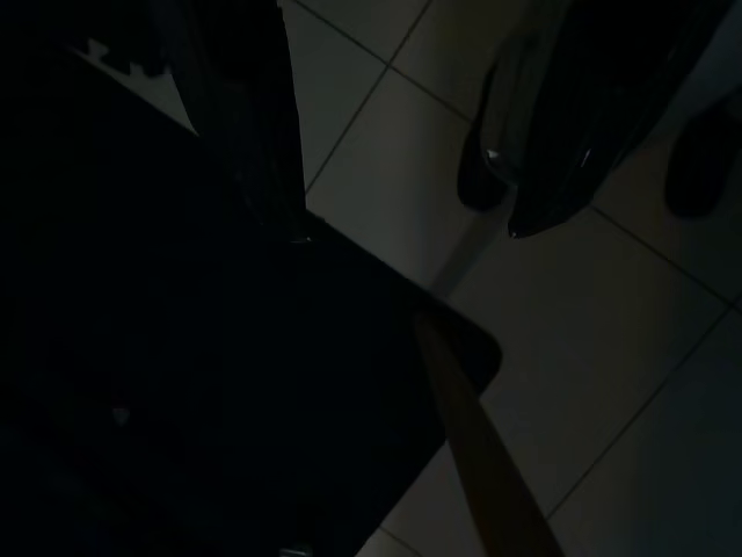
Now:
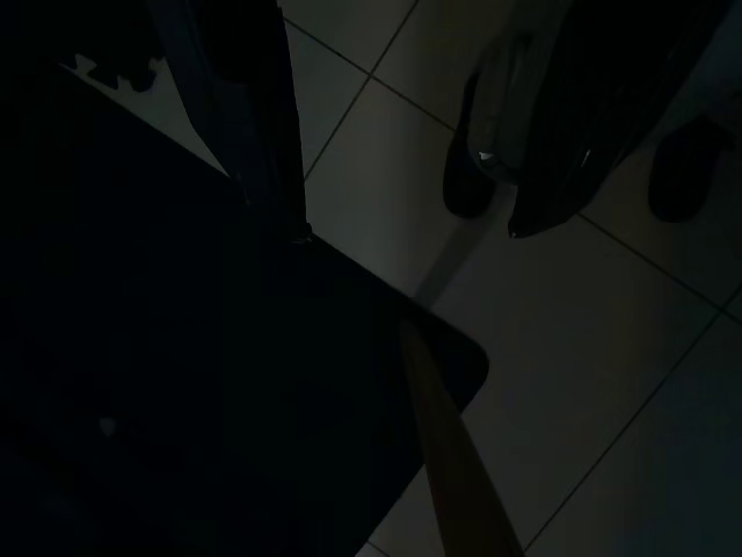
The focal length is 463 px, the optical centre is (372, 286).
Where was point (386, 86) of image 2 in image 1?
[405, 77]
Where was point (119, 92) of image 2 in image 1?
[131, 77]
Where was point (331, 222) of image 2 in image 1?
[346, 213]
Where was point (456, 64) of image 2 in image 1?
[475, 55]
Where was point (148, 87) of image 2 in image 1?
[160, 73]
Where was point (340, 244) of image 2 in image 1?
[355, 236]
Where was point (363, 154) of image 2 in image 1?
[380, 146]
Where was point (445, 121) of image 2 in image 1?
[464, 113]
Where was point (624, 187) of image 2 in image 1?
[640, 182]
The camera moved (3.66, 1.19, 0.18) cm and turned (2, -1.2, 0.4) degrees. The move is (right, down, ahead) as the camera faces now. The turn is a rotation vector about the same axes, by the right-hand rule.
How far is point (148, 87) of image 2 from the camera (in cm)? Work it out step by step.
Same point in image 1: (160, 73)
Lens distortion: small
With the camera's turn undone = (160, 73) rotated by (-2, 1.2, -0.4) degrees = (173, 96)
Disparity in x = 173 - 148 = 25 px
Pixels from centre = 173 - 372 = -199 px
Depth = (focal length × move right - pixels from centre × move ahead) / disparity = (463 × 3.66 - (-199) × 0.18) / 25 = (1694.58 - (-35.82)) / 25 = 1730.4 / 25 = 69.2 cm
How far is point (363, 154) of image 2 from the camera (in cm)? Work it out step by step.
Same point in image 1: (380, 146)
Lens distortion: small
With the camera's turn undone = (380, 146) rotated by (-2, 1.2, -0.4) degrees = (389, 163)
Disparity in x = 389 - 363 = 26 px
Pixels from centre = 389 - 372 = 17 px
Depth = (focal length × move right - pixels from centre × move ahead) / disparity = (463 × 3.66 - 17 × 0.18) / 26 = (1694.58 - 3.06) / 26 = 1691.52 / 26 = 65.1 cm
